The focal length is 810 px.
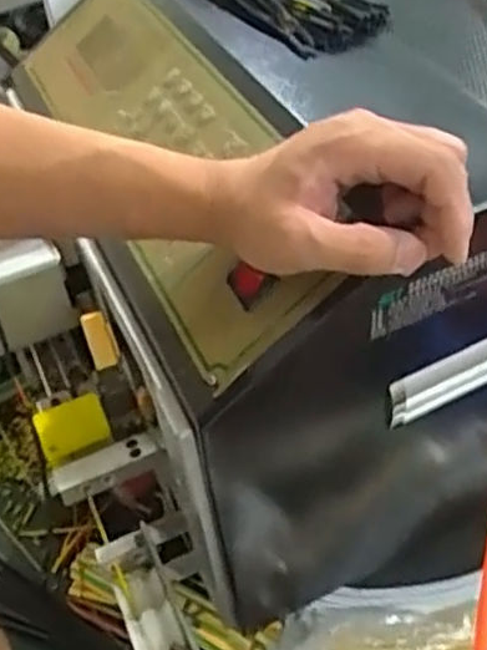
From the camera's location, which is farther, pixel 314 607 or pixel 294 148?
pixel 314 607

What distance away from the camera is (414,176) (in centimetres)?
36.2

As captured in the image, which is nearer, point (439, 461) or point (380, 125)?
point (380, 125)

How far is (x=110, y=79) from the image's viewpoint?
62.2 centimetres

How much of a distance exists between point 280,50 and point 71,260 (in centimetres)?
21.8

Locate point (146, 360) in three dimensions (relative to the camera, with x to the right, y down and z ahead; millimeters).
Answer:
(-57, 20, 479)

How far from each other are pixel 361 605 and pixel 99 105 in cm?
42.8

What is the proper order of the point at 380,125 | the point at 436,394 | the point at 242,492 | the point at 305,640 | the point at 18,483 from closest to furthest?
the point at 380,125
the point at 436,394
the point at 305,640
the point at 242,492
the point at 18,483

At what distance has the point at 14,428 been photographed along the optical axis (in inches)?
29.94

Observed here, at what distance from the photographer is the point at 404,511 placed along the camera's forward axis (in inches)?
26.69

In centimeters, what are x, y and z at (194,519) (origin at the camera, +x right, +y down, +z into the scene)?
(-3.0, 12.0, 51.4)

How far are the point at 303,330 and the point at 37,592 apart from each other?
390mm

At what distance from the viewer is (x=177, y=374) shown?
44.8 centimetres

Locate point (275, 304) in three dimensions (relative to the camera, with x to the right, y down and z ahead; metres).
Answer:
(0.017, -0.011, 0.416)

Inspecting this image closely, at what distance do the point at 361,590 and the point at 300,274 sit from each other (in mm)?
340

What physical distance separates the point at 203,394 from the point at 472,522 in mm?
320

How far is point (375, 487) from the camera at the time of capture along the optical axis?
2.298 ft

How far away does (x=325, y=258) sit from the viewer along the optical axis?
0.37 metres

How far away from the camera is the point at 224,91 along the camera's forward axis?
533 mm

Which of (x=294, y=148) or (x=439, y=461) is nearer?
(x=294, y=148)

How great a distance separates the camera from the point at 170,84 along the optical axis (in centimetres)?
57.6

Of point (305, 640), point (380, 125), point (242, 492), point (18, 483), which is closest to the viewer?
point (380, 125)

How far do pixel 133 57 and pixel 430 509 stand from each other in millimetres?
432
